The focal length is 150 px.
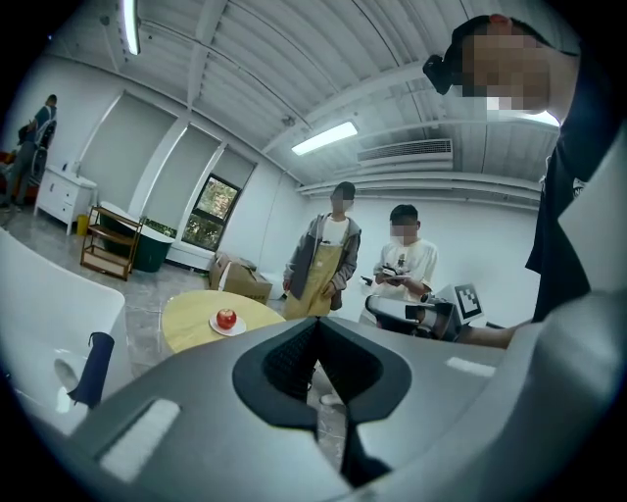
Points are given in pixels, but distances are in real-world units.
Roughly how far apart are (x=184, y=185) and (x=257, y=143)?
5.316 ft

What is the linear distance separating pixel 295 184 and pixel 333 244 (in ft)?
9.820

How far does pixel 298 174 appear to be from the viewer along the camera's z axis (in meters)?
3.272

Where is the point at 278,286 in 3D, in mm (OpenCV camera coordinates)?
(-732, 792, 2851)

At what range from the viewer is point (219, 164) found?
96.83 inches

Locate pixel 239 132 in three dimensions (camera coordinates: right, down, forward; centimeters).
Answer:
(-143.3, -216.4, 220.1)

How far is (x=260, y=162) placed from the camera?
289.8 cm

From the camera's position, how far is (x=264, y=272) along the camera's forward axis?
331.7 cm

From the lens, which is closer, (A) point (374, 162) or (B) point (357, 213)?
(A) point (374, 162)

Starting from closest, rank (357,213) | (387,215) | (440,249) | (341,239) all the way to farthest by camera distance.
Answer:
(341,239) < (440,249) < (387,215) < (357,213)

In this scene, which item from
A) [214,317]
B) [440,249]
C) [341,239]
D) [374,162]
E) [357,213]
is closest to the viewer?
[214,317]

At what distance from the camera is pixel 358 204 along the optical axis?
2801 mm

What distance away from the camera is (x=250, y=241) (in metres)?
3.076

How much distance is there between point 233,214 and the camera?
2788 millimetres

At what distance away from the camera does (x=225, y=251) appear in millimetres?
2789

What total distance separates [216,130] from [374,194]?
10.845ft

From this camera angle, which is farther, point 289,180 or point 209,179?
point 289,180

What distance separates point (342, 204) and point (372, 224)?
166.5 cm

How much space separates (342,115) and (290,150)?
4.555 ft

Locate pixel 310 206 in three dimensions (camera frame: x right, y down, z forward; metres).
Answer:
(-0.135, -1.045, 3.699)

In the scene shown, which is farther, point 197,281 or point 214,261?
point 214,261

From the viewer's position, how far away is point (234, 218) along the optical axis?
110.72 inches

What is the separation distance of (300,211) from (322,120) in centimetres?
228.3
